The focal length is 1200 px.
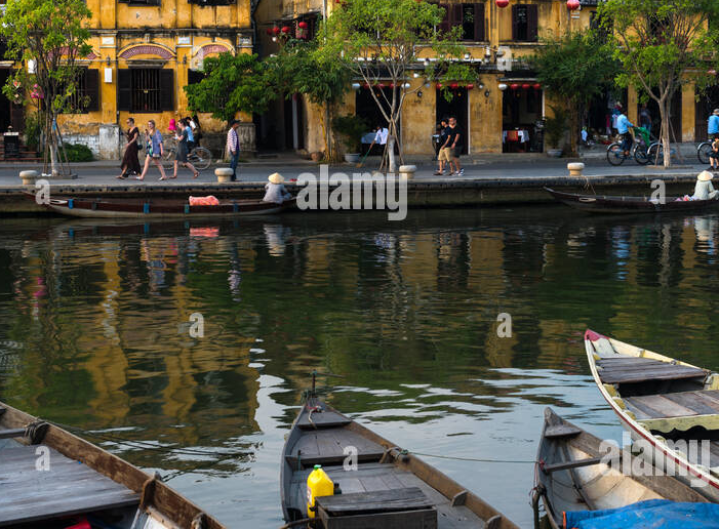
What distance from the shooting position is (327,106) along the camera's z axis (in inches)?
1547

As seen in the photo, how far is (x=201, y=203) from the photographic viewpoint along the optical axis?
100ft

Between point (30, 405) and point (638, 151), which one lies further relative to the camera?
point (638, 151)

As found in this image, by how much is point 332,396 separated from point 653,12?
26.1 meters

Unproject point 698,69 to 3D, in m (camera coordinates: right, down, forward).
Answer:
(11.11, -6.40, 39.17)

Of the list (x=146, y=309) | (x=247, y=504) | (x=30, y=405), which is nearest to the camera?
(x=247, y=504)

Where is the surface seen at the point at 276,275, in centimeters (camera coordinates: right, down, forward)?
(-156, 20, 2244)

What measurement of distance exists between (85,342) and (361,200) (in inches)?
669

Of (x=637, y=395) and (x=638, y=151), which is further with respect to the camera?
(x=638, y=151)

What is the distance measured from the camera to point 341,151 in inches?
1565

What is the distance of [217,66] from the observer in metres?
37.8

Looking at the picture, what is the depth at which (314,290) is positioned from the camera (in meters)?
20.8

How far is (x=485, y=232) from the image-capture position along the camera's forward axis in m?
28.9

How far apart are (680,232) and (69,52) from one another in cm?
1696

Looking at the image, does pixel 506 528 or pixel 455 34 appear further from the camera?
pixel 455 34

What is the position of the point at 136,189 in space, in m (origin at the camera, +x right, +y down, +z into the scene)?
(-5.86, -1.98, 31.44)

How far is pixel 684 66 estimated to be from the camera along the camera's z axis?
1451 inches

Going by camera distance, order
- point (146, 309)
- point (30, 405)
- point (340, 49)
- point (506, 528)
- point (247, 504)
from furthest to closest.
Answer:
point (340, 49), point (146, 309), point (30, 405), point (247, 504), point (506, 528)

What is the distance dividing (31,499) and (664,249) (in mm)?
19094

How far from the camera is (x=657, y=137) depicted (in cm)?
4661

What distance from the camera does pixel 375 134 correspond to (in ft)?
129

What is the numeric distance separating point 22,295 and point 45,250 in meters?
5.49

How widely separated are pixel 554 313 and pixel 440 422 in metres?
6.49
